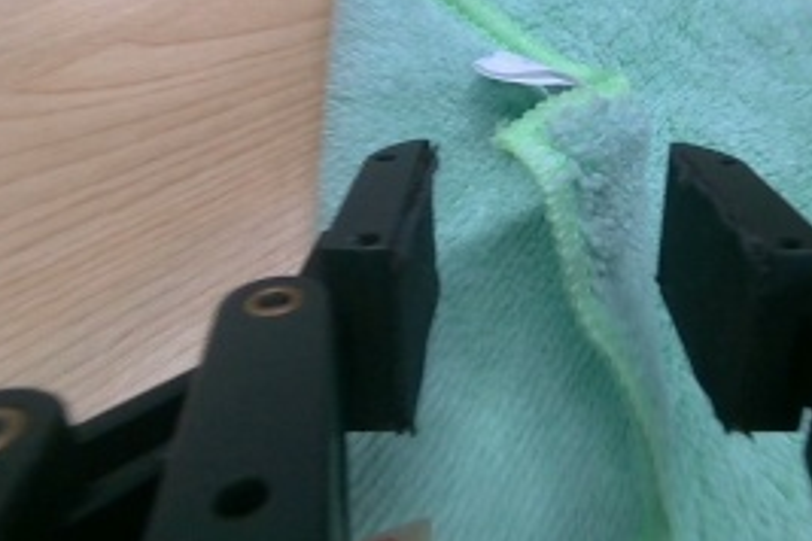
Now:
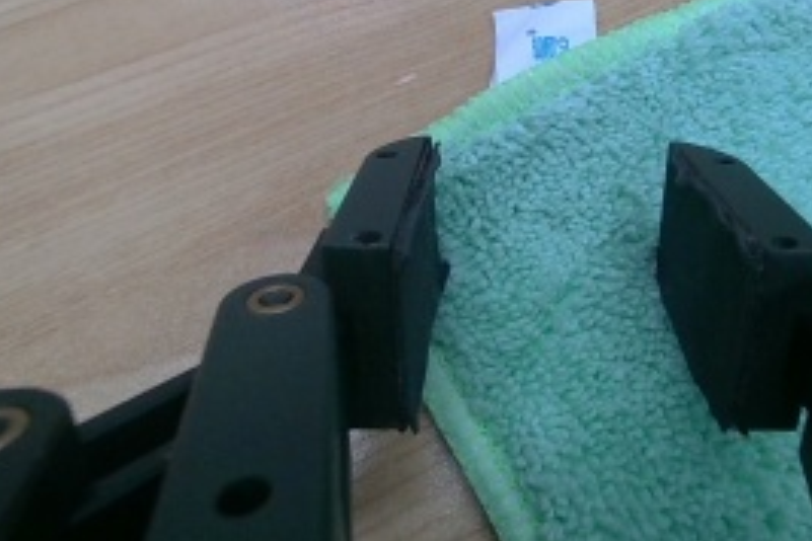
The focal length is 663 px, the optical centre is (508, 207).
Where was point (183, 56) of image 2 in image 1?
out of view
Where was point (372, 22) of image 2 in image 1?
out of view
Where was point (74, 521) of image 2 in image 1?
on the gripper
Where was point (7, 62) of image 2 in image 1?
out of view
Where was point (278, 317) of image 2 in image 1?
on the gripper
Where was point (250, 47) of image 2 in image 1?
out of view
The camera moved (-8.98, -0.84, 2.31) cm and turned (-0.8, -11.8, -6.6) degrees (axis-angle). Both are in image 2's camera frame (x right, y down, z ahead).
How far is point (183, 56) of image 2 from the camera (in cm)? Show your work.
Same point in image 1: out of view, so can't triangulate
Estimated depth ≈ 12.5 cm
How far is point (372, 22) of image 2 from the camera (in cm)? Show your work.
Same point in image 1: out of view, so can't triangulate
Estimated depth ≈ 13.2 cm
